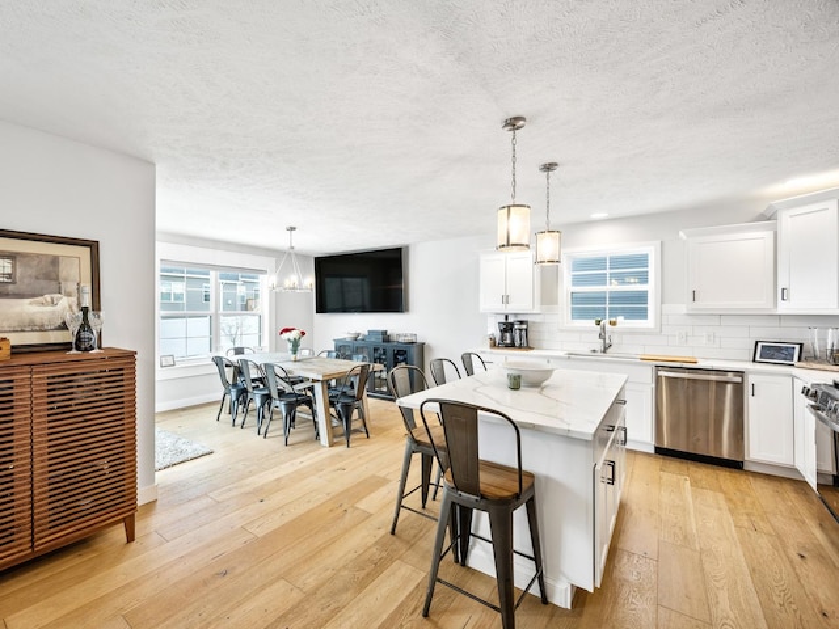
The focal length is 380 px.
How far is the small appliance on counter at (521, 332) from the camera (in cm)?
484.8
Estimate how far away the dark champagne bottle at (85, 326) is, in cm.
221.1
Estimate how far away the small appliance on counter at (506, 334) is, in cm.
492.2
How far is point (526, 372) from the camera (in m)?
2.439
